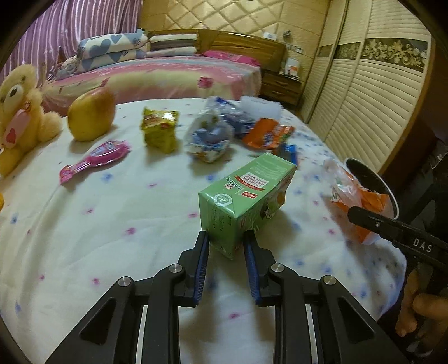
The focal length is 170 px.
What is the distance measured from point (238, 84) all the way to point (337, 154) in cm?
81.8

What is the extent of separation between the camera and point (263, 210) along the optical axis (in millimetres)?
122

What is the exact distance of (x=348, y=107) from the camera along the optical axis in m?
0.897

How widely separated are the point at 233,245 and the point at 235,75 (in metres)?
0.836

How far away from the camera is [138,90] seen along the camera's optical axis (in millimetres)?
576

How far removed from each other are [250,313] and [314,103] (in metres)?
2.008

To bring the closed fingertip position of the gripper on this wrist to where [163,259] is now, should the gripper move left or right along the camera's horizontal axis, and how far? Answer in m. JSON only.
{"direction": "left", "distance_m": 0.053}

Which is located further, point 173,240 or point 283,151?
point 283,151

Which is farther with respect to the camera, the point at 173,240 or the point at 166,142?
the point at 166,142

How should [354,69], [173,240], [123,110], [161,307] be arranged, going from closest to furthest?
[161,307], [173,240], [123,110], [354,69]

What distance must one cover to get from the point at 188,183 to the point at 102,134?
0.193 metres

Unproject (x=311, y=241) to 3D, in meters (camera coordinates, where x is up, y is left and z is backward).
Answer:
(-0.054, -0.094, -0.173)

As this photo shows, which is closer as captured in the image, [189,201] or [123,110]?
[189,201]

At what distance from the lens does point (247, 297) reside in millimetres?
126

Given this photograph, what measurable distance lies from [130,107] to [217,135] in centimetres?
25.2

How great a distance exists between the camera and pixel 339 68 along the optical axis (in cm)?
100.4

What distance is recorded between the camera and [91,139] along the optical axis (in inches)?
8.61

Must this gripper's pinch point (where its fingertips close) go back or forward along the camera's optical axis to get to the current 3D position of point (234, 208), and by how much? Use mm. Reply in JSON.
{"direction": "back", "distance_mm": 34}

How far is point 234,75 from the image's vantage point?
0.701m

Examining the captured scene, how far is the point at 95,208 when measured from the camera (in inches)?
5.84

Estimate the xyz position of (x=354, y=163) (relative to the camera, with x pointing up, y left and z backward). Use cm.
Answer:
(7.8, -35.2, -38.5)

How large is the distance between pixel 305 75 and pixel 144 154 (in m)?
2.492

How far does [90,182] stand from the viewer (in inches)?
6.60

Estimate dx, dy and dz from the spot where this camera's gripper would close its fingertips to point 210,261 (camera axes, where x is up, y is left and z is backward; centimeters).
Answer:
(-2.4, 1.4, -1.1)

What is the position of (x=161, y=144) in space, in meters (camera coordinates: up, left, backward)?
(0.065, 0.088, -0.220)

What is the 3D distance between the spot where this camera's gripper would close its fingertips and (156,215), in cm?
7.6

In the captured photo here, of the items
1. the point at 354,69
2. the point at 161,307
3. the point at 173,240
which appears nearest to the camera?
the point at 161,307
